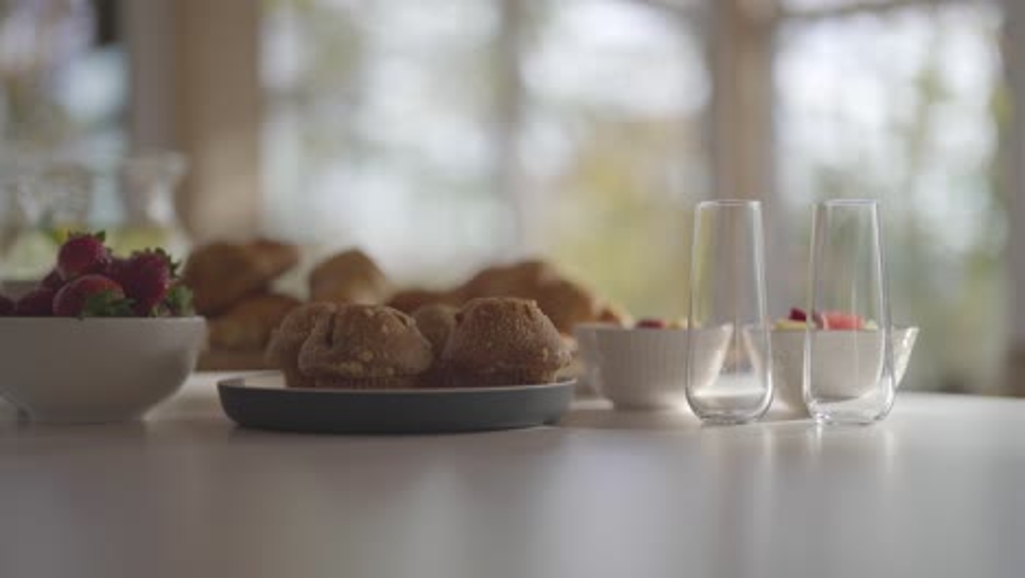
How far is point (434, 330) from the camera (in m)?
1.016
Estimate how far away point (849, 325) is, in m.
1.016
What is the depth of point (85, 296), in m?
0.977
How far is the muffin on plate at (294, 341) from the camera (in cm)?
100.5
